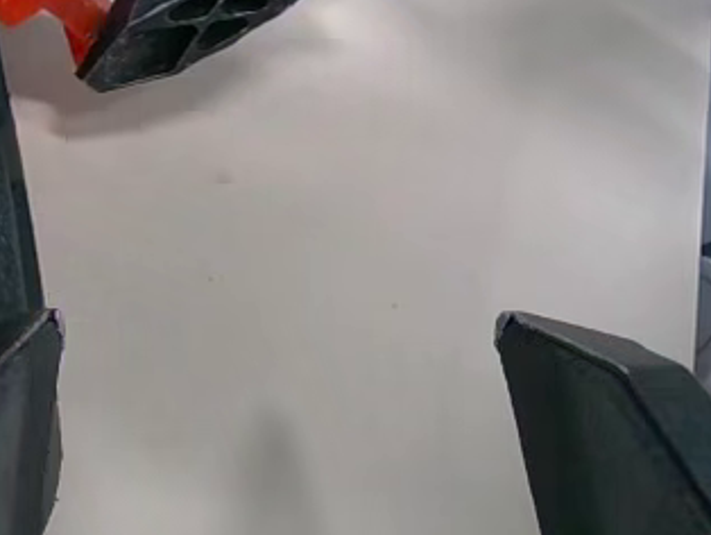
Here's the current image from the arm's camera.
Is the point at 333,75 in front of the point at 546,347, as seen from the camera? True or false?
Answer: False
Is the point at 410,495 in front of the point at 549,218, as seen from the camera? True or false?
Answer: True
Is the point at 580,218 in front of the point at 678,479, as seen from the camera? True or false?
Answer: False
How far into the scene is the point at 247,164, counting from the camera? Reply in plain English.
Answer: It's 18.1 centimetres away.
